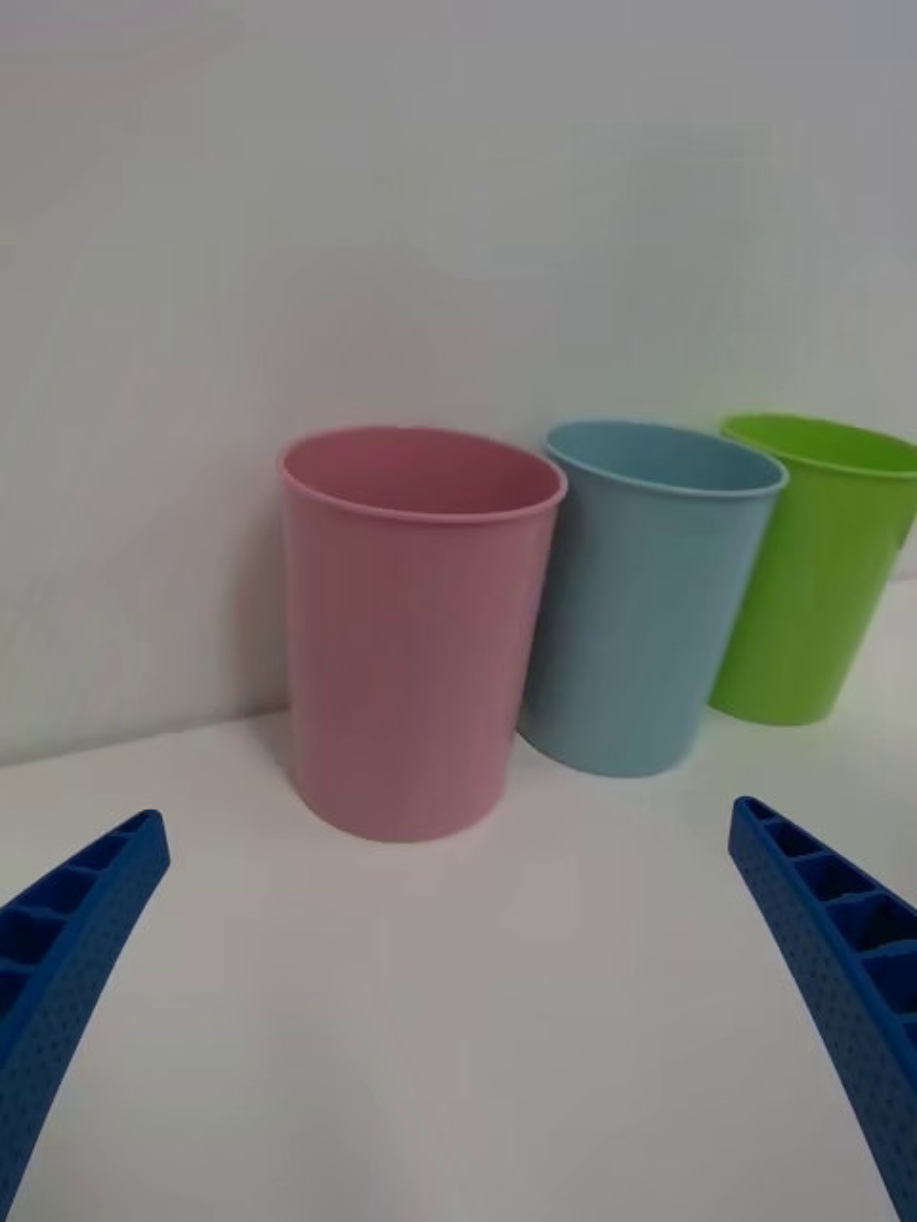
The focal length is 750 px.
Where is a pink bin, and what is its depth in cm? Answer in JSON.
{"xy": [411, 596], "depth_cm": 38.9}
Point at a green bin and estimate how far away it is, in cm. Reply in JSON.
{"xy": [830, 548], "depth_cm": 55.1}
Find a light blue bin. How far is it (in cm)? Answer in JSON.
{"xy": [650, 562], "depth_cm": 46.9}
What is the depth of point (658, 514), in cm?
45.1
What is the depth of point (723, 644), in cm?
53.3
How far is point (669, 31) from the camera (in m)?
0.463
